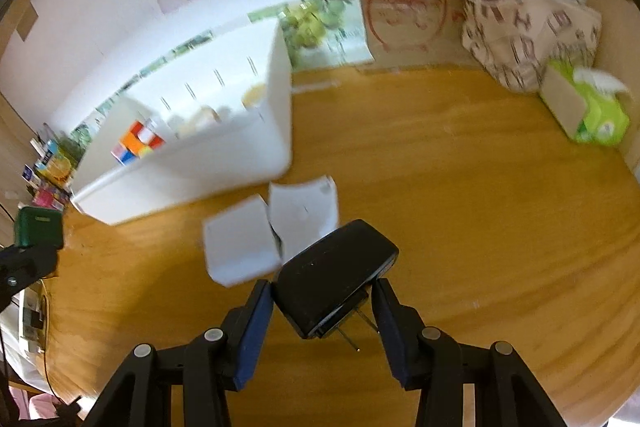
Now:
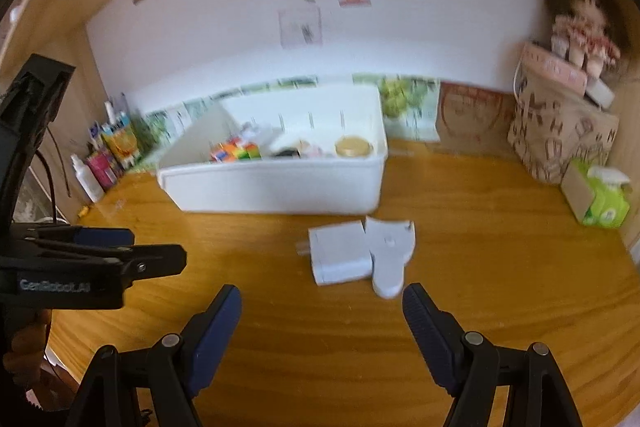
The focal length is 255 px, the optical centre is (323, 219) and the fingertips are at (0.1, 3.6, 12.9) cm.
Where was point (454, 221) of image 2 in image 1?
[397, 161]
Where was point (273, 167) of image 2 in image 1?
[164, 154]
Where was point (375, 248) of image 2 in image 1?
[282, 228]
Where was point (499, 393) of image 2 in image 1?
[466, 399]
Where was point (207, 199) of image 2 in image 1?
[125, 207]
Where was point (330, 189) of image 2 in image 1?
[226, 162]
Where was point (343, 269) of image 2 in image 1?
[245, 264]
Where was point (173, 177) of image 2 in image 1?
[84, 199]
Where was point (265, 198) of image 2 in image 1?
[174, 188]
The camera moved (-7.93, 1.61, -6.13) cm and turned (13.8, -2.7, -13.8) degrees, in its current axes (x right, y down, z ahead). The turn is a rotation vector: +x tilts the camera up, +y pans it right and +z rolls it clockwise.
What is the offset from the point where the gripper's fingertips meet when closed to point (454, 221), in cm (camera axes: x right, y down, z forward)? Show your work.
Same point in image 1: (397, 161)
Lens distortion: too large to triangulate
Depth: about 28.4 cm
Right of the camera: about 16.1 cm
Down from the camera: about 0.3 cm
From the fingertips = (right, down, depth) - fingertips = (16.1, 0.3, 28.4) - (0.1, 3.6, 12.9) = (16.0, -3.3, 15.5) cm
If I closed now, would that point be between the fingertips? no
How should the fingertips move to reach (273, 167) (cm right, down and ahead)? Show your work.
Same point in image 1: (164, 154)
Lens distortion: too large to triangulate
Depth: about 25.9 cm
Right of the camera = (x - centre x) * depth / focal length = (273 - 323) * 25.9 / 255 = -5.1 cm
Down from the camera = (y - centre y) * depth / focal length = (167 - 219) * 25.9 / 255 = -5.3 cm
From the fingertips = (right, down, depth) - fingertips = (-5.1, -5.3, 25.9) - (0.1, 3.6, 12.9) = (-5.2, -8.9, 13.0) cm
If I closed now, would that point be between the fingertips? no
